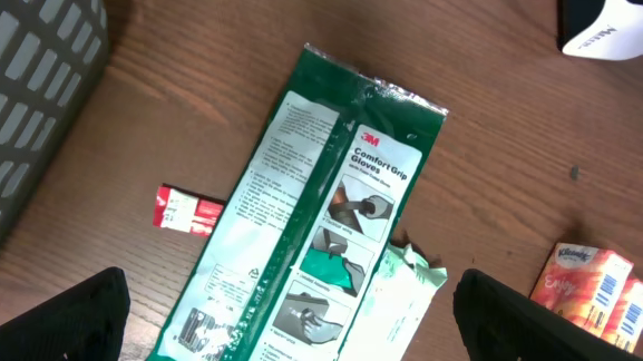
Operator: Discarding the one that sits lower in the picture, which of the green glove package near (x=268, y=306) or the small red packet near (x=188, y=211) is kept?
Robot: the small red packet
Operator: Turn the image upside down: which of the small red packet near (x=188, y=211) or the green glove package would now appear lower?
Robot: the small red packet
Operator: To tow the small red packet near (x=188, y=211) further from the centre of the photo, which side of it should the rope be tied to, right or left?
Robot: left
